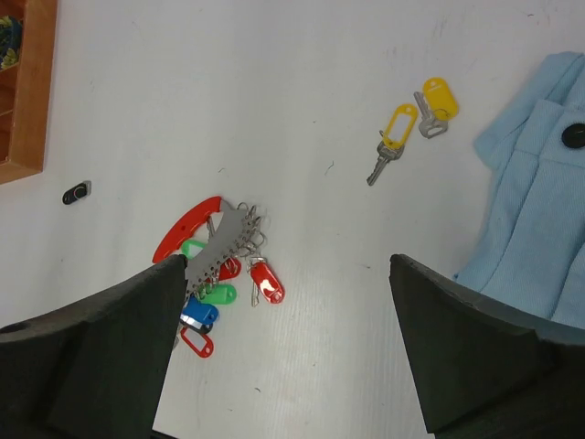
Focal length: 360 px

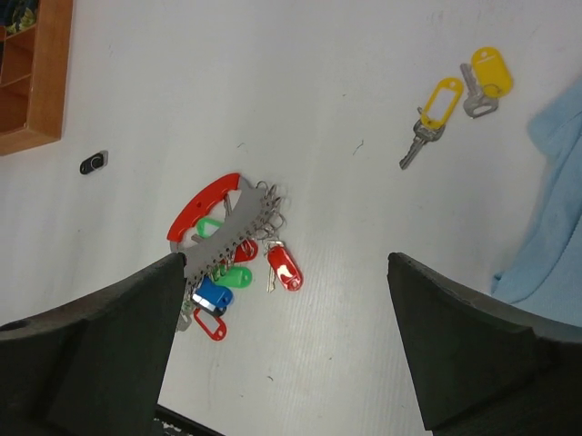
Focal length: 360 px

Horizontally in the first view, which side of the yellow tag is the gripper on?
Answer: left
